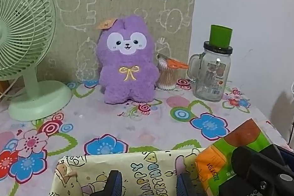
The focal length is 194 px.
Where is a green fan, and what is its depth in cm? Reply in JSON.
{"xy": [4, 32], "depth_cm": 22.1}
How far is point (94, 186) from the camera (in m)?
0.19
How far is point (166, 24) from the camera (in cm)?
47.3
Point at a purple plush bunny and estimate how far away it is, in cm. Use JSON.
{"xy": [127, 60], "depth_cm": 40.3}
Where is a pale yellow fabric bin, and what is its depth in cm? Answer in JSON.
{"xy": [146, 174], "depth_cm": 19.0}
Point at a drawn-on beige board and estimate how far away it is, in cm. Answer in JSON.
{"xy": [124, 7], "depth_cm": 43.0}
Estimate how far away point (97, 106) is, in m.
0.43
